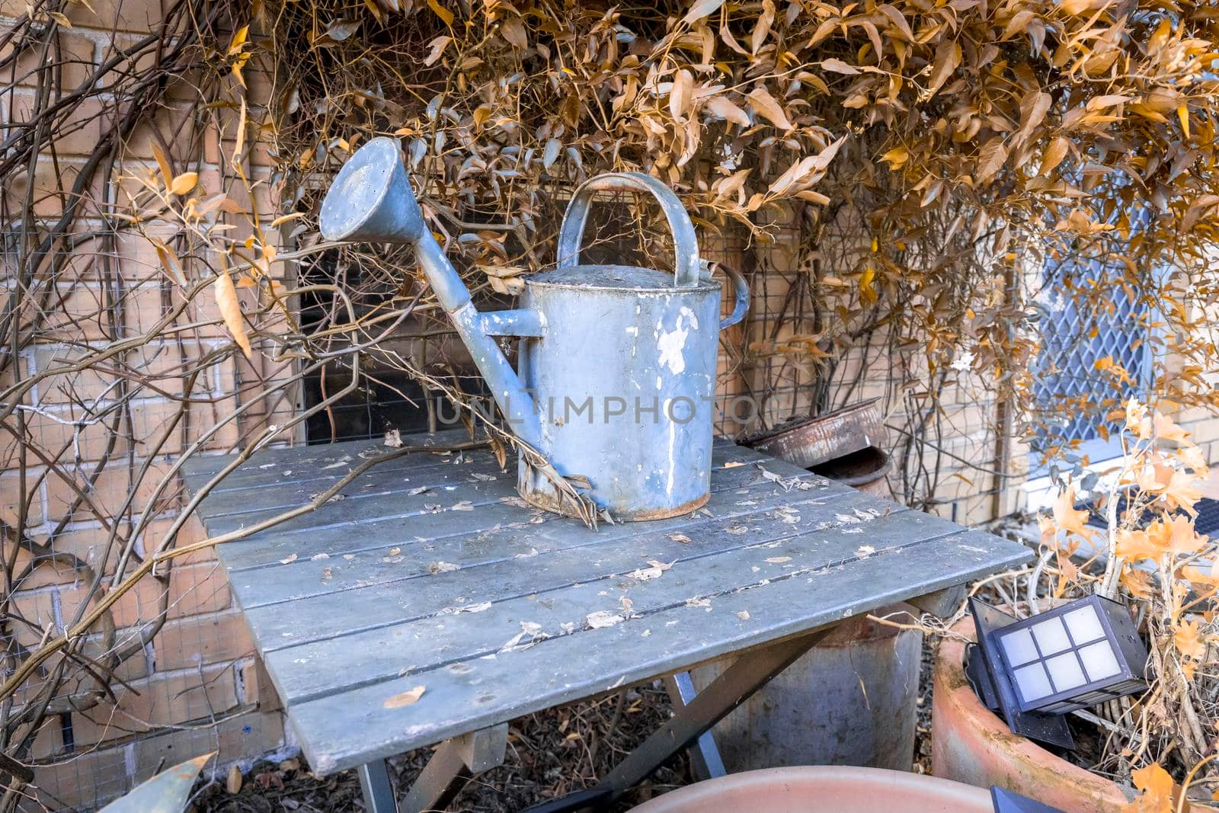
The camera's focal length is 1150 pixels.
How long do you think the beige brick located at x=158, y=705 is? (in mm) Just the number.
238
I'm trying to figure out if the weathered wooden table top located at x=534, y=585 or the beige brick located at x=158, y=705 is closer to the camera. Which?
weathered wooden table top
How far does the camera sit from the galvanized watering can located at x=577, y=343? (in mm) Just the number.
1224
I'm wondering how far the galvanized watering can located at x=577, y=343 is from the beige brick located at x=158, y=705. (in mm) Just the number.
870
